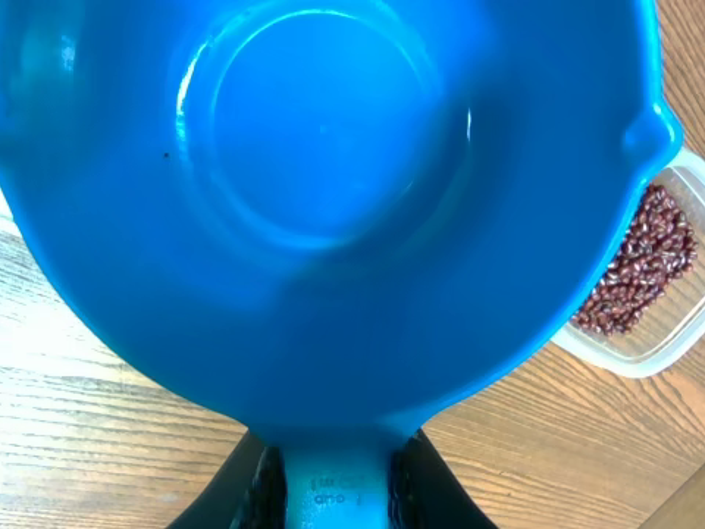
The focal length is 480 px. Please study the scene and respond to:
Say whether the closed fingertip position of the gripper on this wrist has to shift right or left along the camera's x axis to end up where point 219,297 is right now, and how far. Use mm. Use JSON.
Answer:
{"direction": "left", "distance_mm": 22}

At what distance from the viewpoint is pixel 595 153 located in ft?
0.24

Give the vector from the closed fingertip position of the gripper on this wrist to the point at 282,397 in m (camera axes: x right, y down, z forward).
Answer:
(-0.008, -0.013, -0.022)

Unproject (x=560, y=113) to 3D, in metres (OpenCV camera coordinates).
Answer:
(0.035, -0.026, 0.081)

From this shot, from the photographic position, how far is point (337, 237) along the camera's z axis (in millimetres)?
111

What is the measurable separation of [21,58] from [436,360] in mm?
76

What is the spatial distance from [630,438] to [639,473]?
89 mm

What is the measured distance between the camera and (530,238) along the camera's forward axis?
8.3 cm

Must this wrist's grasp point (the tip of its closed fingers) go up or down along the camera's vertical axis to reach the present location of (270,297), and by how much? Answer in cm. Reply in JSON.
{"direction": "up", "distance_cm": 2.7}

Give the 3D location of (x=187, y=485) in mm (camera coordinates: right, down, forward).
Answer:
(-111, 149, 318)

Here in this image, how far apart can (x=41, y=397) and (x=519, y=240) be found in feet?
0.88

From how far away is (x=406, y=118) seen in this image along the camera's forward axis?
0.352ft

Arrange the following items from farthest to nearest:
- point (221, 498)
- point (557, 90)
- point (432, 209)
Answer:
point (432, 209)
point (557, 90)
point (221, 498)

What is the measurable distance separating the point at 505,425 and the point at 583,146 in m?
0.39

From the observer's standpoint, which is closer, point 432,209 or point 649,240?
point 432,209

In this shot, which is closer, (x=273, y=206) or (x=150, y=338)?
(x=150, y=338)

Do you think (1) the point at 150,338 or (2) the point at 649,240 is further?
(2) the point at 649,240

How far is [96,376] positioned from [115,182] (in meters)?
0.21

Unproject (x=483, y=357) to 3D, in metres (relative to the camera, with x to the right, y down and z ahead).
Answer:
(0.020, 0.014, 0.074)

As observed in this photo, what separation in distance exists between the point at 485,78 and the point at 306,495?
0.08m

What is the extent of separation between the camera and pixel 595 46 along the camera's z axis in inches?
2.81

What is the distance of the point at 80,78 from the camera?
7.6cm

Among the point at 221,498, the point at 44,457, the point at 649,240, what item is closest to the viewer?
the point at 221,498

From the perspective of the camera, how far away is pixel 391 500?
0.08 meters

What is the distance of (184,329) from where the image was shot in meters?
0.08

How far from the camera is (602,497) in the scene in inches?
22.00

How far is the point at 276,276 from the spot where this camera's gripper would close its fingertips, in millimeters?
35
